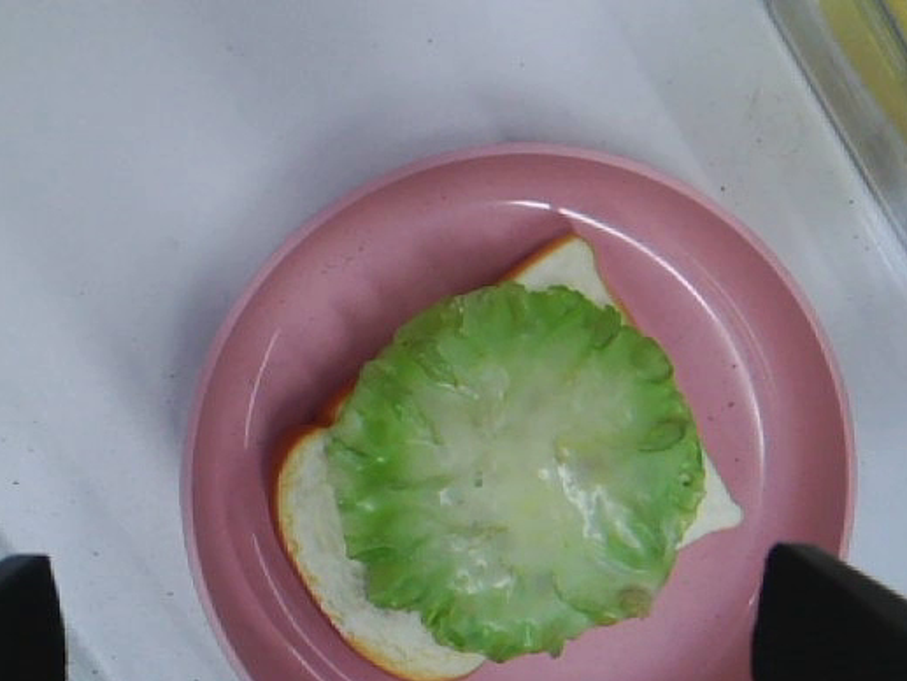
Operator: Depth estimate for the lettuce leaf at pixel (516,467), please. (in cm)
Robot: 26.6 cm
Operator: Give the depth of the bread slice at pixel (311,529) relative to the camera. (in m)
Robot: 0.264 m
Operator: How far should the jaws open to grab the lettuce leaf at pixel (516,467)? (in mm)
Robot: 114 mm
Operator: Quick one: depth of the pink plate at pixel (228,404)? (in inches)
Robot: 10.7 in
